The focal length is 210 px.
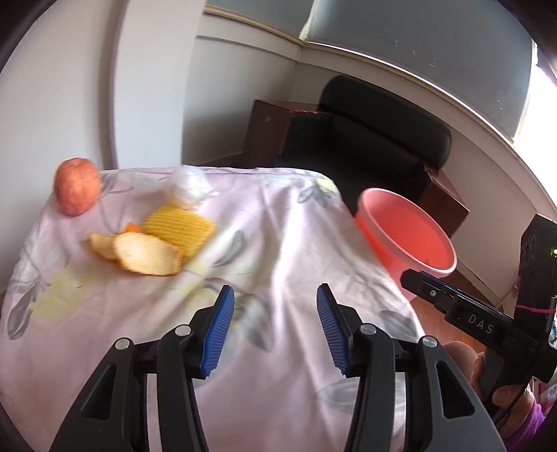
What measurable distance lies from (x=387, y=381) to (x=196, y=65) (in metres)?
1.148

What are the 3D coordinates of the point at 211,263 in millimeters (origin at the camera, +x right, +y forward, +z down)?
(-70, 221, 29)

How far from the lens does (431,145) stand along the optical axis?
84.5 centimetres

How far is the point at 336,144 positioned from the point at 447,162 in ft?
2.407

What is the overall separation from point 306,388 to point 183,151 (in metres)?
1.180

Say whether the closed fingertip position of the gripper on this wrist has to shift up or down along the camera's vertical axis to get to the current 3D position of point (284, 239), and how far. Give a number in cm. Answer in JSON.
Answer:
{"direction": "up", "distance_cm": 3.0}

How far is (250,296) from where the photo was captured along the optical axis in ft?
0.660

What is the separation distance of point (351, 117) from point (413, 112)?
0.373 m

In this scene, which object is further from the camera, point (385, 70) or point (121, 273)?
point (385, 70)

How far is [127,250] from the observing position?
16.3cm

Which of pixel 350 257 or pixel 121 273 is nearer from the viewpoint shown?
pixel 121 273

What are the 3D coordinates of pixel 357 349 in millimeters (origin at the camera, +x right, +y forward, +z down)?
(30, 68, 43)

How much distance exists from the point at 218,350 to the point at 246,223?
21.3 cm

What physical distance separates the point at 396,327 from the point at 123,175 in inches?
17.25

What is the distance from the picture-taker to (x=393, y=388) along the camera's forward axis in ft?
0.144

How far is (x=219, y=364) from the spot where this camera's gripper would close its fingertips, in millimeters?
85

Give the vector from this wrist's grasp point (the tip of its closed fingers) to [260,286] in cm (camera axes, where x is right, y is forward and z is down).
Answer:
(-1.6, 8.0, 1.6)

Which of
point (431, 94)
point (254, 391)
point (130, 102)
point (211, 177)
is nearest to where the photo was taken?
point (254, 391)

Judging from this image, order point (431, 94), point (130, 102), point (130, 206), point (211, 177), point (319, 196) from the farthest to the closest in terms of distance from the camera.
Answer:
point (431, 94), point (130, 102), point (319, 196), point (211, 177), point (130, 206)

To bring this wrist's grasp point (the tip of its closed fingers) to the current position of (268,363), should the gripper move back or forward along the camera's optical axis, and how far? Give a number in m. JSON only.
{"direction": "forward", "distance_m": 0.027}

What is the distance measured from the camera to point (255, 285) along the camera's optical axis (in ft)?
0.701

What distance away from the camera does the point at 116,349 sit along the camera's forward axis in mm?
56

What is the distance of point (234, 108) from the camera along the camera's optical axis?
3.592ft

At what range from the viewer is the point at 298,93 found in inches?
52.58

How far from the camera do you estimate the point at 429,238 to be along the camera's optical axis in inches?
15.03

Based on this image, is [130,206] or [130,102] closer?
[130,206]

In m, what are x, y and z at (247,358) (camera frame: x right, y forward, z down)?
(-0.024, 0.156, 0.102)
